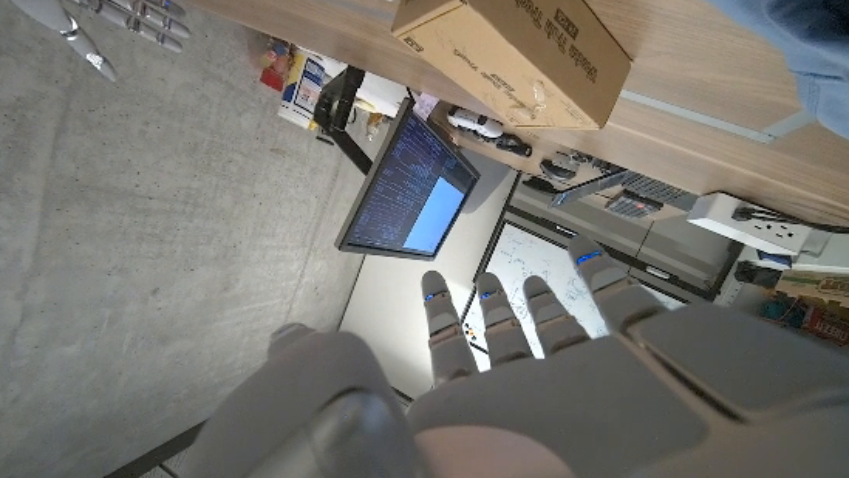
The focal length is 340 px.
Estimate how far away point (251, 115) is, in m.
1.269
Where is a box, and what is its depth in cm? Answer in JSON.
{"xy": [506, 31], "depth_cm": 28.3}
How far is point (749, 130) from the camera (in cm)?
37.6
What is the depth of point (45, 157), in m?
0.806
